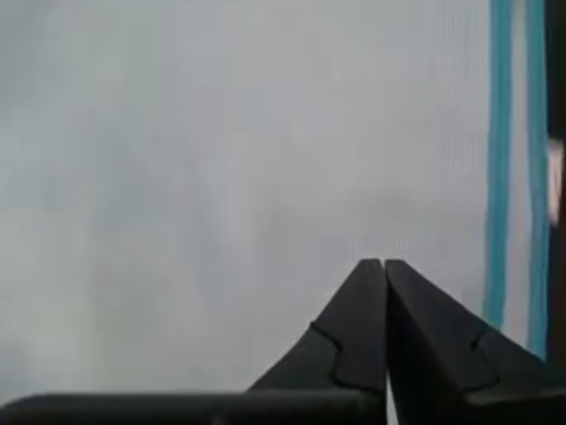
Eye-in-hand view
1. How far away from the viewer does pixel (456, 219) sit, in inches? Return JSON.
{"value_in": 7.2}
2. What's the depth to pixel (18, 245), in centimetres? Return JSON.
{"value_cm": 21.1}
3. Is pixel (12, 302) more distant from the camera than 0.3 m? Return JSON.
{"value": false}
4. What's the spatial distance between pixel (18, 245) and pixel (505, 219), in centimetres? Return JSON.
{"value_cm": 18.1}
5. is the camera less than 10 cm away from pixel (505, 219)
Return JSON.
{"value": false}
